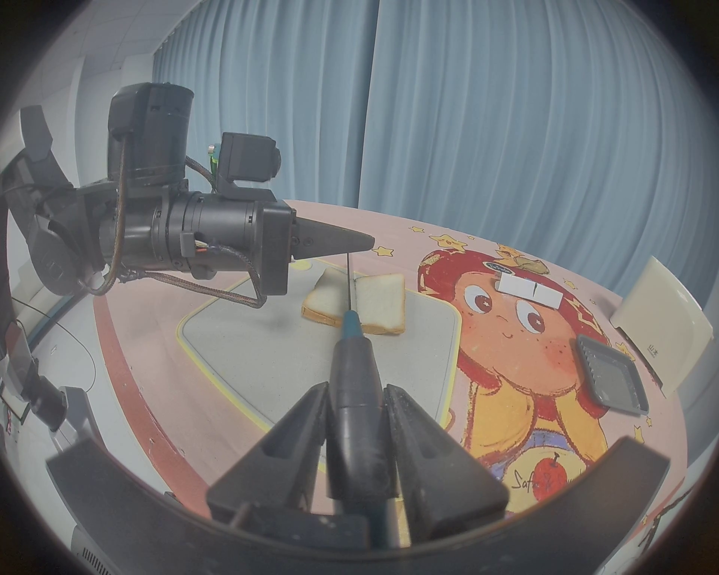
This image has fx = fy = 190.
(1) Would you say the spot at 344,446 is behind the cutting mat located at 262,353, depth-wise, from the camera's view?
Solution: no
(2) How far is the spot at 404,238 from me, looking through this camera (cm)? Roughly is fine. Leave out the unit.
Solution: 38
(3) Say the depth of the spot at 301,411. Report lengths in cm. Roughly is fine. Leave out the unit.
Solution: 7
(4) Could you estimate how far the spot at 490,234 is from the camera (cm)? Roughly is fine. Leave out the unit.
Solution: 83
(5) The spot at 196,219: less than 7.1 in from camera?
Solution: yes
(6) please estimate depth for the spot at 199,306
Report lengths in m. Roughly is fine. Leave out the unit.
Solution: 0.19
